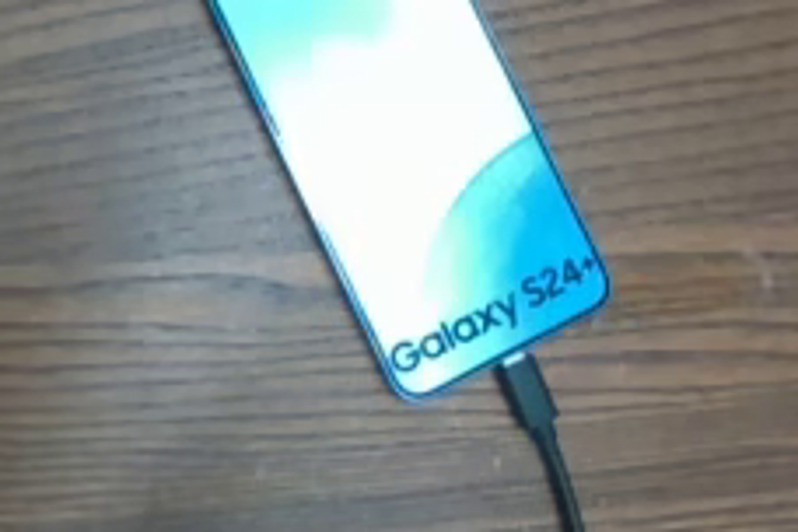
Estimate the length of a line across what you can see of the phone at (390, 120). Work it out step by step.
Real span: about 7.5 cm
Endpoints: (287, 170), (505, 66)
Span in pixels = sqrt((505 - 287)^2 + (170 - 66)^2) = 242 px
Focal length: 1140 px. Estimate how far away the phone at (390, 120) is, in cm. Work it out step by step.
Distance from the camera = focal length * real span / span in pixels = 1140 * 7.5 / 242 = 35.3 cm
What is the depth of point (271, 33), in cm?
34.0
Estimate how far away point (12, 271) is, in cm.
32.9
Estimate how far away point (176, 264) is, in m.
0.336
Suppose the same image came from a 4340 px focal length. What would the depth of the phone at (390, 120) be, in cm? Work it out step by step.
Distance from the camera = focal length * real span / span in pixels = 4340 * 7.5 / 242 = 134.5 cm
